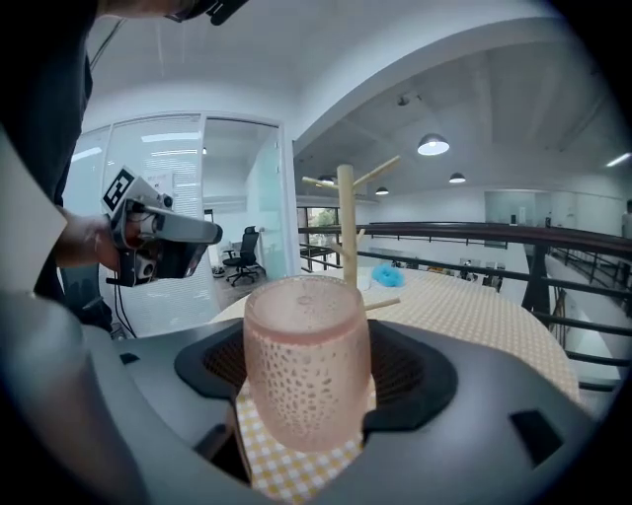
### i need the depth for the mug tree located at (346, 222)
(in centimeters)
20.0 cm

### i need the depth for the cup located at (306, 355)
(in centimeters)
6.0 cm

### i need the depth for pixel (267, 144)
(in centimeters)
184.9 cm

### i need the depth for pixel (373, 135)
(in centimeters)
339.0 cm

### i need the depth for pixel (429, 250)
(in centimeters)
525.9 cm

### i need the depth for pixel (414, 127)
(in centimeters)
281.3 cm

